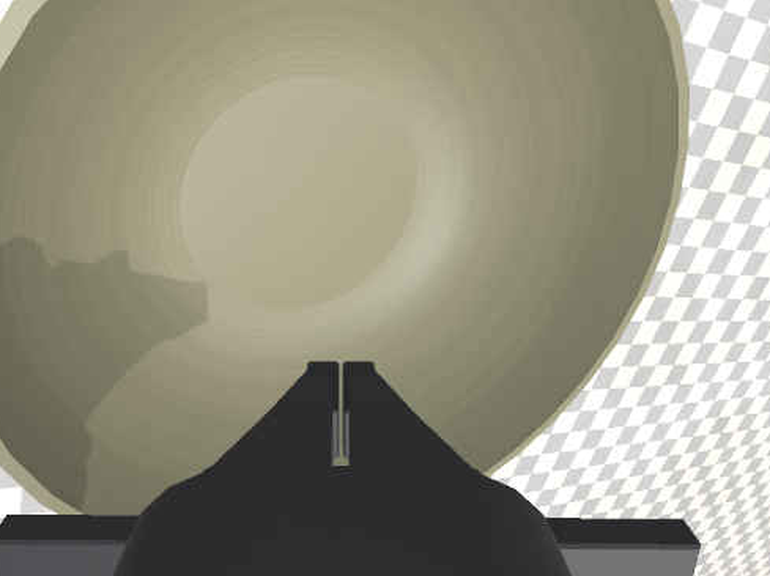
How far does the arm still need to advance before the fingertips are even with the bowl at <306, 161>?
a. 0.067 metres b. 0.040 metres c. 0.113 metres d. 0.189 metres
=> b.
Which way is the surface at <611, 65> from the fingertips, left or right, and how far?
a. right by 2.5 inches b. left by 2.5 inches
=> a.
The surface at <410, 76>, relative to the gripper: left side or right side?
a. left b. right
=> b.
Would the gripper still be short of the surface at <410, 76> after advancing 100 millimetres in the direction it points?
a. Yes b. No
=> b.
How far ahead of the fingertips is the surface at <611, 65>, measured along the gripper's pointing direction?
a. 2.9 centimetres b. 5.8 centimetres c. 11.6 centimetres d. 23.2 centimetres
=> a.
